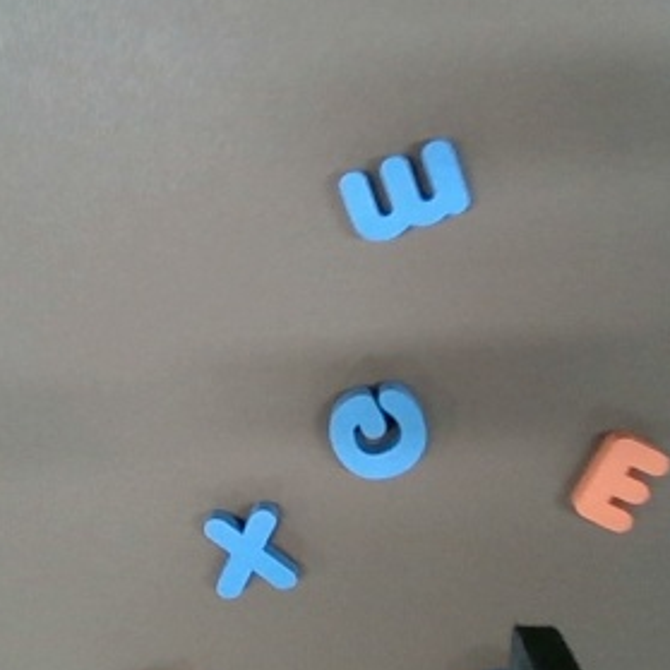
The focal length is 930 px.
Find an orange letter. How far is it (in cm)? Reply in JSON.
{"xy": [620, 452], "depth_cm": 30.9}
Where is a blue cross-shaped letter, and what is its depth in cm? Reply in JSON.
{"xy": [243, 536], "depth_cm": 32.7}
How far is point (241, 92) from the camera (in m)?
0.295
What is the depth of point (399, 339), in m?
0.312
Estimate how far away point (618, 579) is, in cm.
33.0
